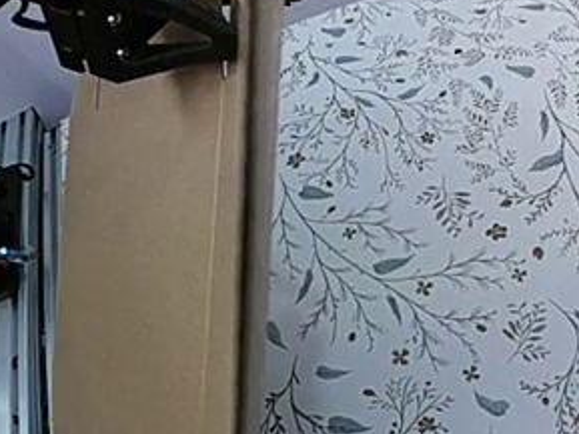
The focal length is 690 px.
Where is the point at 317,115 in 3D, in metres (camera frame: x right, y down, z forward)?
(0.029, -0.104, 0.690)

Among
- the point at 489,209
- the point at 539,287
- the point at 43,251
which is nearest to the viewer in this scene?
the point at 539,287

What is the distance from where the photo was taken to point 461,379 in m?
0.468

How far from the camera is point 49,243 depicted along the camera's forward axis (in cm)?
67.8

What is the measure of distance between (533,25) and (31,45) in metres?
0.588

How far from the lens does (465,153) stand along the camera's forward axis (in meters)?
0.607

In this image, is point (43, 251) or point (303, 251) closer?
point (303, 251)

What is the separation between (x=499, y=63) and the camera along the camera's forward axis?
26.57 inches

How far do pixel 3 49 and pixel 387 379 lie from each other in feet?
2.033

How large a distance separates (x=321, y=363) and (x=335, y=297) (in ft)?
0.195

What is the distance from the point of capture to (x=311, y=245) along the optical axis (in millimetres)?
583

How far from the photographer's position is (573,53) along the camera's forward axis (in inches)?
25.95

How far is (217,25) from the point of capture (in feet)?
0.971

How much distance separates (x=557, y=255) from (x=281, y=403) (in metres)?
0.245

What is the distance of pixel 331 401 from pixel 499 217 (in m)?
0.208

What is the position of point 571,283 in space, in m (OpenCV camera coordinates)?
(0.217, 0.045, 0.494)

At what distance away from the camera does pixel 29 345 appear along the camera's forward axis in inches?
23.34

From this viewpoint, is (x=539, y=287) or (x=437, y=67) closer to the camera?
(x=539, y=287)

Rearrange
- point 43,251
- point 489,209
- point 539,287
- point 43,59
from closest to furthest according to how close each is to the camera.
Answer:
point 539,287 < point 489,209 < point 43,251 < point 43,59

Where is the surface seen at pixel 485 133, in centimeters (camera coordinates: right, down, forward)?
(18.1, -8.0, 61.6)

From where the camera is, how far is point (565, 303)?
19.08 inches

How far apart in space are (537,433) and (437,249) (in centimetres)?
17.5
